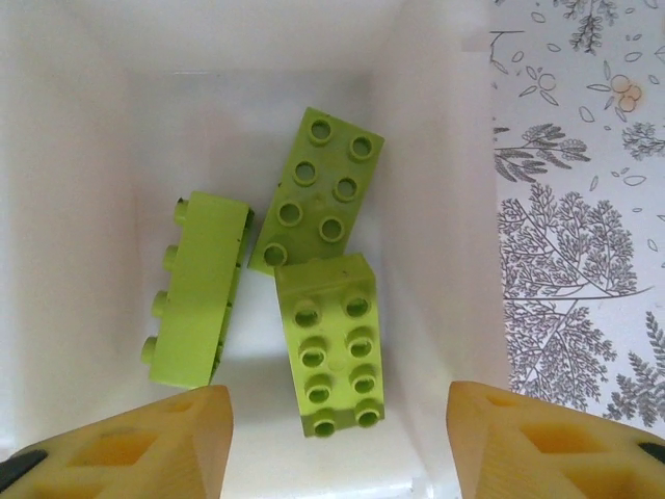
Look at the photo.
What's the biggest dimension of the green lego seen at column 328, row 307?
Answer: 62 millimetres
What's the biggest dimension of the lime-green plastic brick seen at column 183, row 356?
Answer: 63 millimetres
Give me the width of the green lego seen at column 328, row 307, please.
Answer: 31 millimetres
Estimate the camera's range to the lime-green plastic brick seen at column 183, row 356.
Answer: 131 millimetres
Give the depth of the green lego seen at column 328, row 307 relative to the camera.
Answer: 131 millimetres
